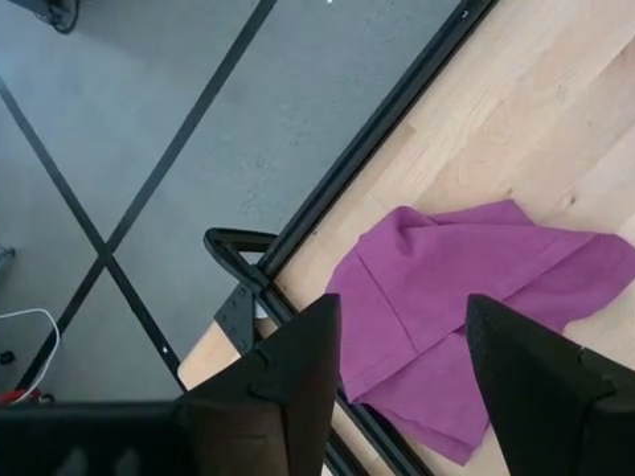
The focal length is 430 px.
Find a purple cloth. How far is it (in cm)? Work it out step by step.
Position in the image: (426, 259)
Edge pixels: (364, 402), (531, 222)
Span in pixels = sqrt((531 - 364)^2 + (402 - 222)^2) = 246 px
Physical span: about 21.8 cm
Depth = focal length * physical span / span in pixels = 430 * 21.8 / 246 = 38.1 cm
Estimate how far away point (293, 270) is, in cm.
46.2
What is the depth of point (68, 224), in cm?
204.8
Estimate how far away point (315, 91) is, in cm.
144.8
